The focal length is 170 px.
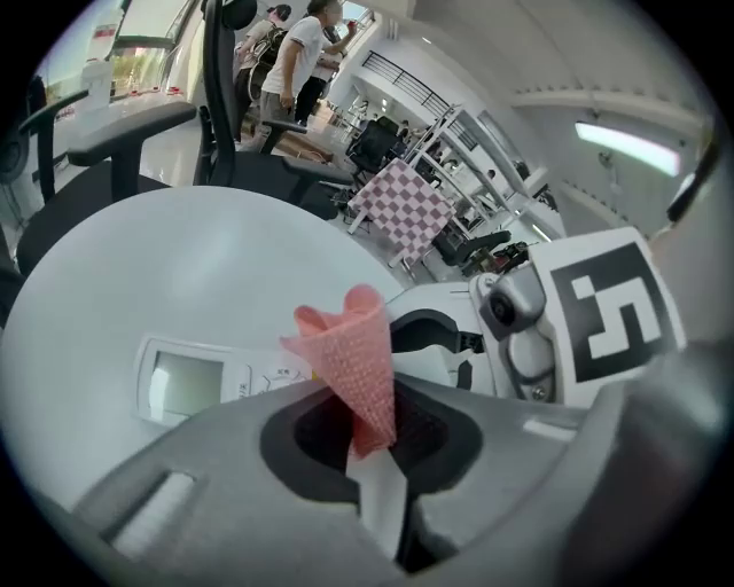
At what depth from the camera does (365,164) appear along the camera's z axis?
1981 millimetres

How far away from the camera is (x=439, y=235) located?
1.437 m

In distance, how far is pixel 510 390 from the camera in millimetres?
67

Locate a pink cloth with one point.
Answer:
[356, 355]

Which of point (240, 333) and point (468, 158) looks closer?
point (240, 333)

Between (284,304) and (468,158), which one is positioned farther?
(468,158)

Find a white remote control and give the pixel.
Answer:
[207,377]

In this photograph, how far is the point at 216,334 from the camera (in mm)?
105

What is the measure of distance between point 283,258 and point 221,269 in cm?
6.6

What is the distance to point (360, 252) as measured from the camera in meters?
0.264

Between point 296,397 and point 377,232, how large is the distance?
1.883 meters

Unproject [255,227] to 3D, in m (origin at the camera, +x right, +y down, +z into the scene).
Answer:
(-0.130, -0.072, 0.176)

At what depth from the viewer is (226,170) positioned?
0.344m

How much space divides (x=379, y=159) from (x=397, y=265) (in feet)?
5.221

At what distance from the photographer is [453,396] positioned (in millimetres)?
66

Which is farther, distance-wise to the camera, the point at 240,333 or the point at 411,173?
the point at 411,173

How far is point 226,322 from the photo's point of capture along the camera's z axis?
0.373 ft

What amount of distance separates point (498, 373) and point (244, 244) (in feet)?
0.769

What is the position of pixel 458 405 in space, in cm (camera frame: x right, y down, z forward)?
(3.8, 4.8, 5.9)
